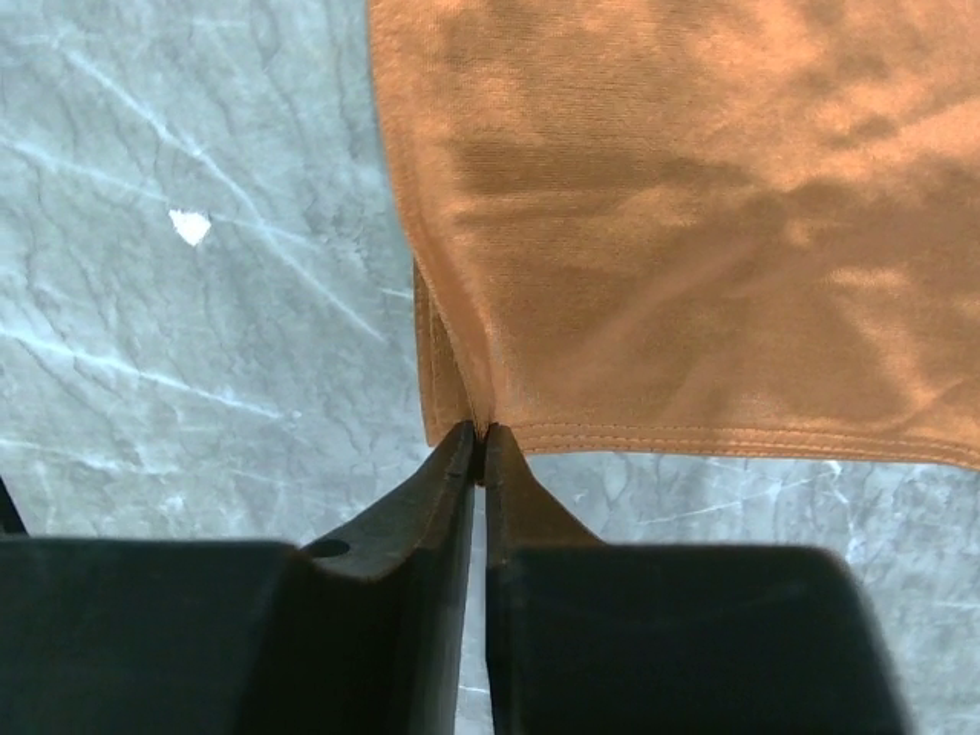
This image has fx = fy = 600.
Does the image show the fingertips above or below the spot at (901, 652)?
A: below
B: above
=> B
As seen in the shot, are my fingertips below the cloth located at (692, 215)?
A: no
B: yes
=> B
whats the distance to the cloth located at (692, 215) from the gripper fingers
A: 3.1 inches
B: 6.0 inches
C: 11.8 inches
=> A
